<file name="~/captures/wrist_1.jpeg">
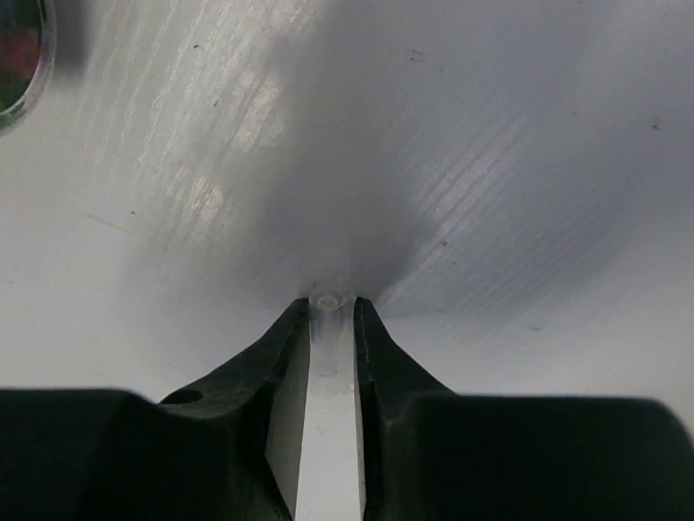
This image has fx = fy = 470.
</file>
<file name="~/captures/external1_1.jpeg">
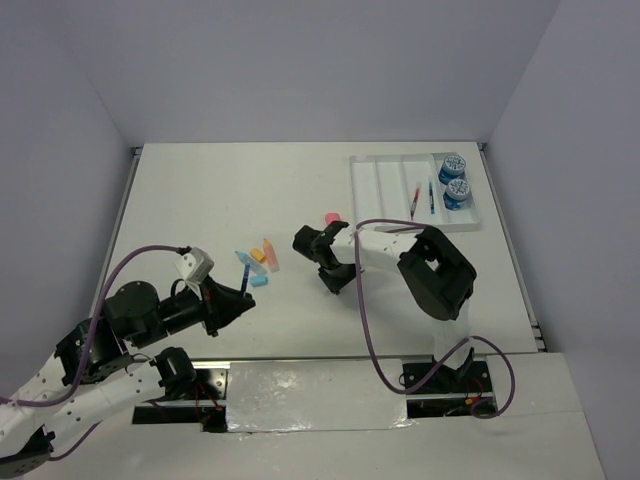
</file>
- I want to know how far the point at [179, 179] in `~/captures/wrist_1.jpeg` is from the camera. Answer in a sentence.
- The distance from the camera to the point at [179, 179] in `~/captures/wrist_1.jpeg` comes out to 124 mm.
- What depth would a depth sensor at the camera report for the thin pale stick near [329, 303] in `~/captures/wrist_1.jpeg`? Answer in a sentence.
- The thin pale stick near [329, 303] in `~/captures/wrist_1.jpeg` has a depth from the camera of 145 mm.
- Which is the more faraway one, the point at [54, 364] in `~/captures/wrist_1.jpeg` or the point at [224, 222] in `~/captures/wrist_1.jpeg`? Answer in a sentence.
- Comparing the point at [54, 364] in `~/captures/wrist_1.jpeg` with the point at [224, 222] in `~/captures/wrist_1.jpeg`, the object at greater depth is the point at [54, 364] in `~/captures/wrist_1.jpeg`.
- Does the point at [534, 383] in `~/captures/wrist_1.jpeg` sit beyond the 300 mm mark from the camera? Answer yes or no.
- No.
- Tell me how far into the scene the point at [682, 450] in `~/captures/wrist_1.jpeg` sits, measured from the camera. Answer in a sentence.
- The distance from the camera to the point at [682, 450] in `~/captures/wrist_1.jpeg` is 33 mm.
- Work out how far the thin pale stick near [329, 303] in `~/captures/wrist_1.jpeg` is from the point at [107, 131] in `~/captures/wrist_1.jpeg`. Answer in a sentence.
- The Euclidean distance from the thin pale stick near [329, 303] in `~/captures/wrist_1.jpeg` to the point at [107, 131] in `~/captures/wrist_1.jpeg` measures 77 mm.
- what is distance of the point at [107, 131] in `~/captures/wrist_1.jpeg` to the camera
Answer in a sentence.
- The point at [107, 131] in `~/captures/wrist_1.jpeg` is at a depth of 118 mm.
